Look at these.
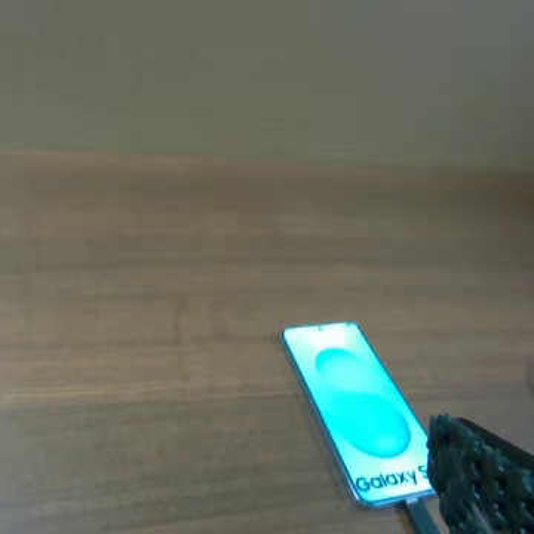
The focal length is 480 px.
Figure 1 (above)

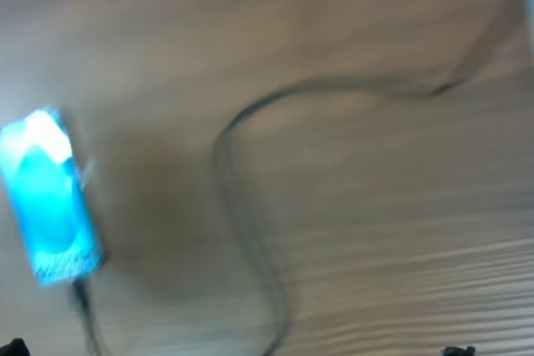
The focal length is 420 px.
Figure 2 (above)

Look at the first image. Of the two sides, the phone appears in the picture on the right.
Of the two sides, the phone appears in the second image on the left.
